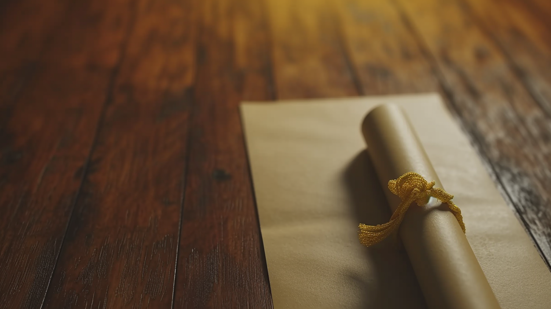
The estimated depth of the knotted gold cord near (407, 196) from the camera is 61.2 centimeters.
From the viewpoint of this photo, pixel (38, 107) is 79.2 centimeters away.
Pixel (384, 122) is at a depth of 69.3 centimeters.
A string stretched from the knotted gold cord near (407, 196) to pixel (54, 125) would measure 38.4 centimeters.
